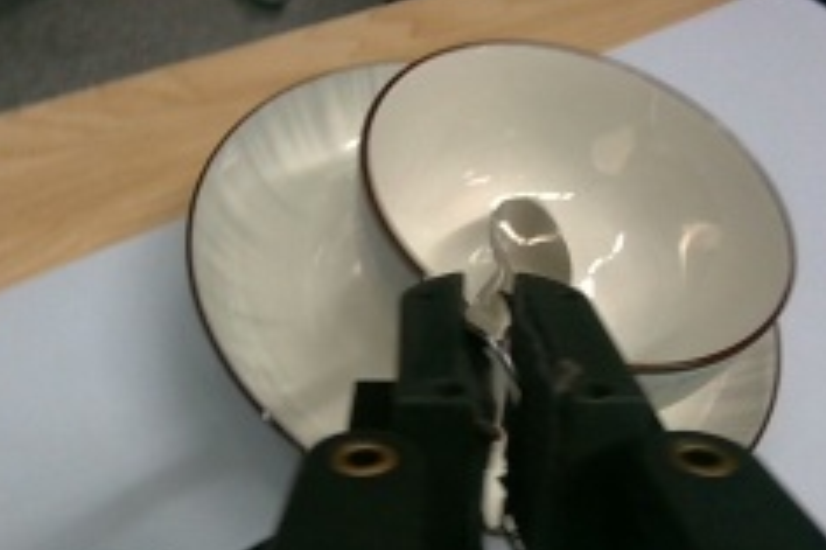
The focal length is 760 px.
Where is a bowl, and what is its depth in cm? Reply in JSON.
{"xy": [512, 117], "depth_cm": 22.8}
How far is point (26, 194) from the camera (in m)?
0.270
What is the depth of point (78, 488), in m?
0.193
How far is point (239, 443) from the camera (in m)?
0.209
